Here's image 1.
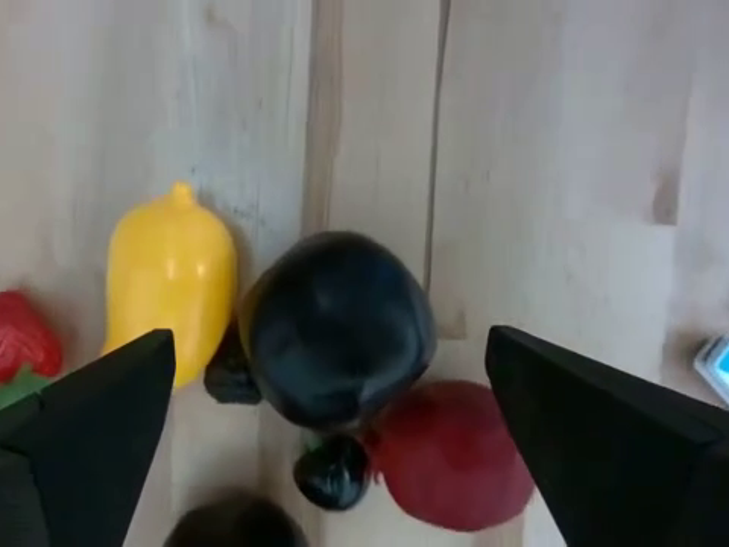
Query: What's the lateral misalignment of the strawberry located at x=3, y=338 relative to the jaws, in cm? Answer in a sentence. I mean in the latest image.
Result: Measured sideways from the fingers, the position of the strawberry located at x=3, y=338 is 10.5 cm left.
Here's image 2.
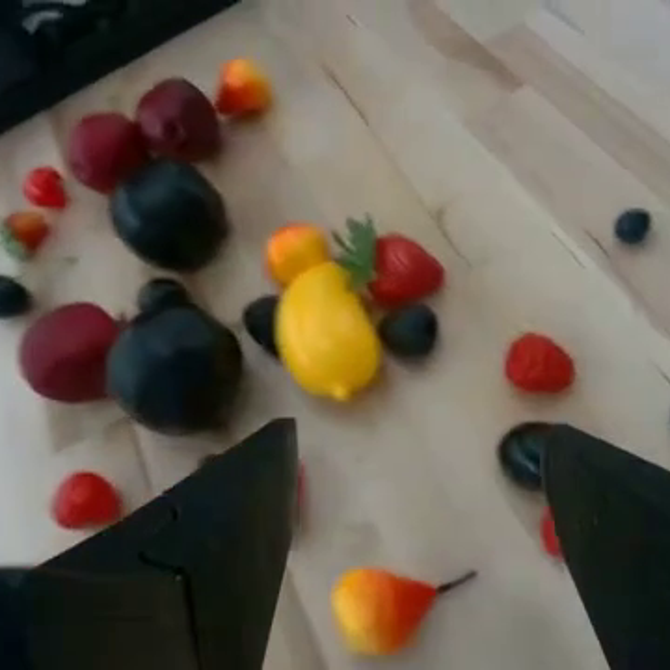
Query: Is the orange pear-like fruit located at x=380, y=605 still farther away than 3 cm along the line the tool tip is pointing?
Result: yes
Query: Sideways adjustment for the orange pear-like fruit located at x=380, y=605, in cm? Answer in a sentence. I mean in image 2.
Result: The side-to-side move that centers the gripper on the orange pear-like fruit located at x=380, y=605 is 0.6 cm left.
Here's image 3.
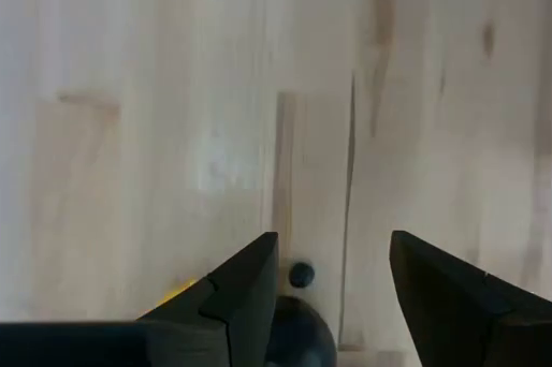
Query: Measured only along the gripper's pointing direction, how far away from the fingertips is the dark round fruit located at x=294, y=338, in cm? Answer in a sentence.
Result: Along the gripper's pointing direction, the dark round fruit located at x=294, y=338 lies ahead of the fingertips by 4.1 cm.
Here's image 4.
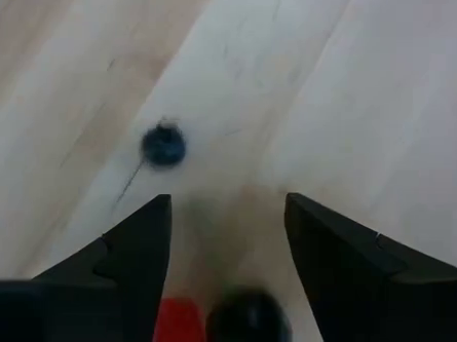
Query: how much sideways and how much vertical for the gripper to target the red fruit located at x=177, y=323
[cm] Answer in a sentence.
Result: For a straight-on approach to the red fruit located at x=177, y=323, shift the end effector 1.9 cm left and 2.9 cm down.
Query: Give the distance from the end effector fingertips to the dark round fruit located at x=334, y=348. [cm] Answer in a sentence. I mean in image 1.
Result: The Euclidean distance from the gripper fingertips to the dark round fruit located at x=334, y=348 is 1.7 cm.
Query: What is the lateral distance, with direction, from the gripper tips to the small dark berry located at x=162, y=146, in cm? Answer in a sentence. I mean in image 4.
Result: Compared with the fingertips, the small dark berry located at x=162, y=146 sits off to the side by 2.4 cm left.
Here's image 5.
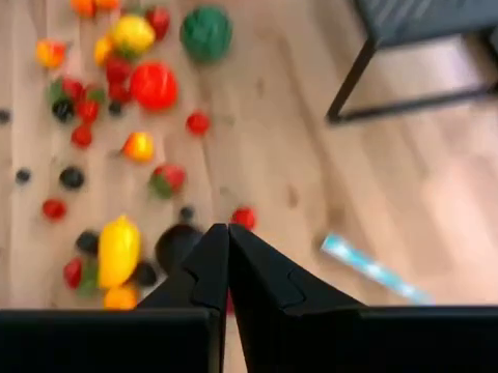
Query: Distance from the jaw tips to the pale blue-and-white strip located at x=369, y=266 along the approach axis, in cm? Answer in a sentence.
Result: Measured along the approach axis, the fingertips are short of the pale blue-and-white strip located at x=369, y=266 by 17.9 cm.
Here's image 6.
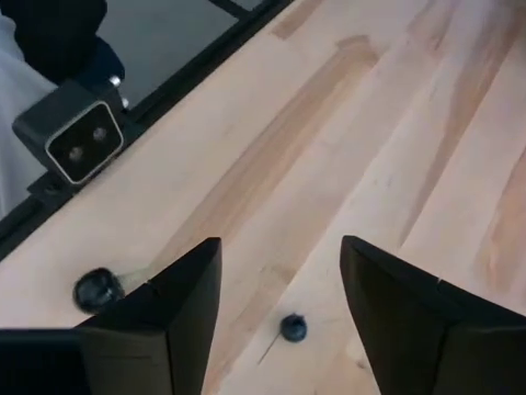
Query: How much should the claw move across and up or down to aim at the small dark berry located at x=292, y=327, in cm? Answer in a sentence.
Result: The lateral and vertical move bringing the gripper in line with the small dark berry located at x=292, y=327 is 1.0 cm right and 8.2 cm down.
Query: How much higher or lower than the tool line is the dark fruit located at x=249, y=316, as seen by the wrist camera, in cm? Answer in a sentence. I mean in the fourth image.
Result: The up/down offset of the dark fruit located at x=249, y=316 from the tool axis, in the tool frame, is 2.5 cm down.
